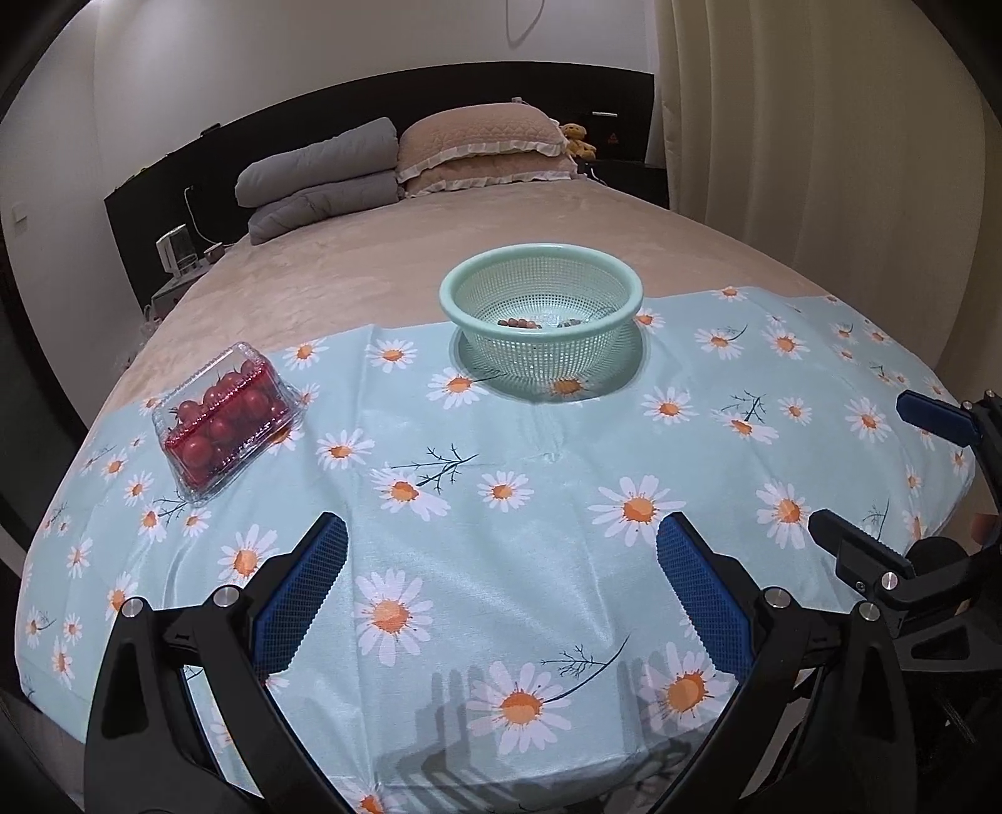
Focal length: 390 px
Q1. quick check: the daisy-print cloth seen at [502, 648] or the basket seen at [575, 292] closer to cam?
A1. The daisy-print cloth is closer to the camera.

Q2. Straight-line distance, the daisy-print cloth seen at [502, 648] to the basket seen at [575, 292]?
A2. 40.5 centimeters or so.

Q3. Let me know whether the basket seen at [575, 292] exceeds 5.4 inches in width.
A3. yes

